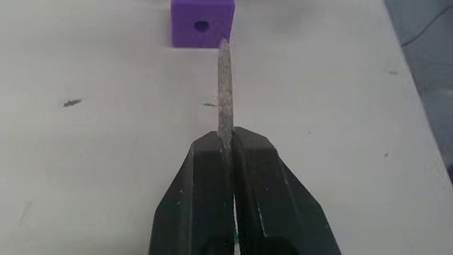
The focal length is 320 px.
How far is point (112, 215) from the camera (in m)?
0.112
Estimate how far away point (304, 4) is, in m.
0.184
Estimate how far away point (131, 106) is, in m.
0.138
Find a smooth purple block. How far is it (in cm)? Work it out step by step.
Position in the image: (203, 16)
Endpoints: (171, 6), (234, 6)
Apparent size = 234 − 171 = 63 px
Real size ≈ 2.8 cm
Distance = focal length × real size / apparent size = 320 × 2.8 / 63 = 14.2 cm
